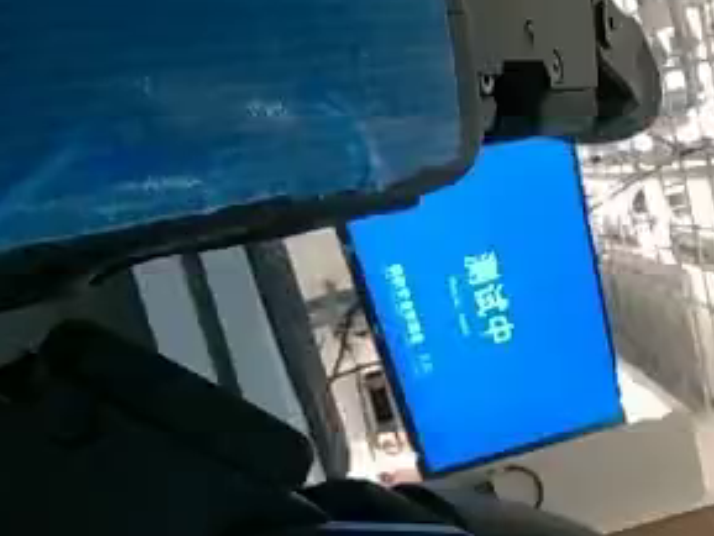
What's the camera's distance to pixel (438,398)?
Approx. 1.49 m.

Depth reading at pixel (554,473)?
Approx. 5.57 m.

What is the distance between the camera and pixel (441,458)?
Approx. 1.50 m.

What's the distance from my viewpoint to pixel (648,495)?
Approx. 5.41 m.

Let me know the depth of pixel (549,302).
Approx. 1.47 m.

